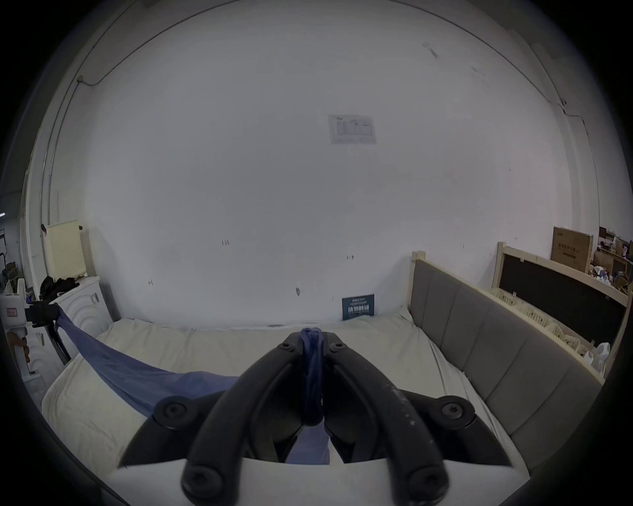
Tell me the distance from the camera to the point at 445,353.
approximately 0.520 metres
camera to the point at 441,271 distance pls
approximately 0.632 metres
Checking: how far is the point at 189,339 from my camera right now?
approximately 0.764 metres
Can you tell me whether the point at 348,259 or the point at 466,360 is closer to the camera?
the point at 466,360
